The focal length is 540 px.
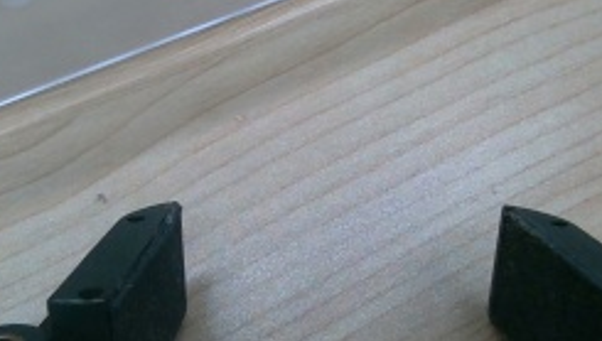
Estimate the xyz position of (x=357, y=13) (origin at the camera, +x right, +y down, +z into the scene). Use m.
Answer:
(0.016, -0.044, 0.155)

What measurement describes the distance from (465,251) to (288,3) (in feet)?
0.279

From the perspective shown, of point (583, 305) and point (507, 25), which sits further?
point (507, 25)

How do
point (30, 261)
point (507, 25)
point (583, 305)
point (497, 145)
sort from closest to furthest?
1. point (583, 305)
2. point (30, 261)
3. point (497, 145)
4. point (507, 25)

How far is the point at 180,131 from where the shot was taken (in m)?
0.132

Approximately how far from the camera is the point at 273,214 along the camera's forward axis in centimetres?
12.1

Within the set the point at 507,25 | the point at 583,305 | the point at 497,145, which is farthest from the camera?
the point at 507,25

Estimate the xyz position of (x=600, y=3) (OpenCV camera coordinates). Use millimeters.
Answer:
(87, -48, 160)

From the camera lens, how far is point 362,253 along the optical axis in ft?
0.381

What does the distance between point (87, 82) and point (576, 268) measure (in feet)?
0.385

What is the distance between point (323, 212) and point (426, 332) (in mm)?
34

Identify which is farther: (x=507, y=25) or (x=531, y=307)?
(x=507, y=25)

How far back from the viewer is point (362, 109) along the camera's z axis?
13.8cm

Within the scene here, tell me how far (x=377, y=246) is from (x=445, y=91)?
0.049 metres

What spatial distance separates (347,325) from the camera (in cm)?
10.7

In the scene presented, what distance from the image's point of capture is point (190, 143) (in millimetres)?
130

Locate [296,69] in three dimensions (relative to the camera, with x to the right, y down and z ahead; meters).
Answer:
(-0.001, -0.026, 0.144)

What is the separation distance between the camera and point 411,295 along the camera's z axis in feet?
0.365

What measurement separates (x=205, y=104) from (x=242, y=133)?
0.043ft

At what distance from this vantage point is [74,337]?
63mm

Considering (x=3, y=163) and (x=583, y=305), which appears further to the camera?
(x=3, y=163)

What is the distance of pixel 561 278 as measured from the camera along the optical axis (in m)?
0.076
